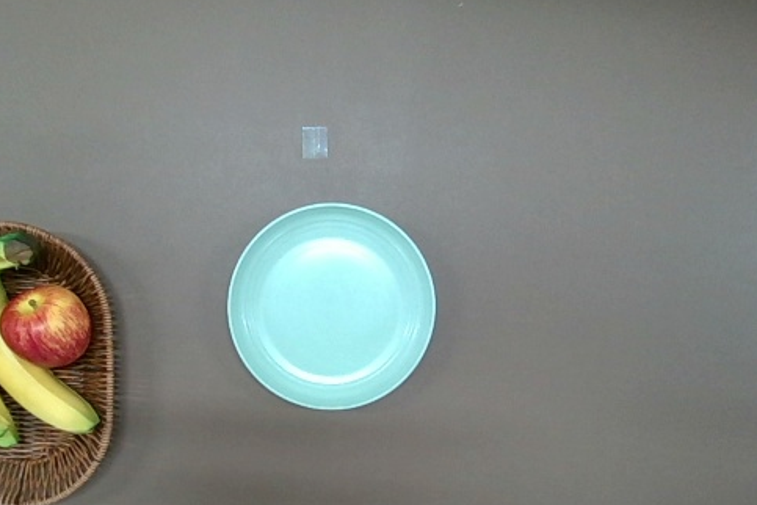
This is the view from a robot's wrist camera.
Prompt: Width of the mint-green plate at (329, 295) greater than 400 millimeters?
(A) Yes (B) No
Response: B

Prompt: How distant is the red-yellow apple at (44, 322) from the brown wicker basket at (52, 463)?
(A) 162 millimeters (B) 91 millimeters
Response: A

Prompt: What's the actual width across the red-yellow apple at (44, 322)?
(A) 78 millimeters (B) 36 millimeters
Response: A

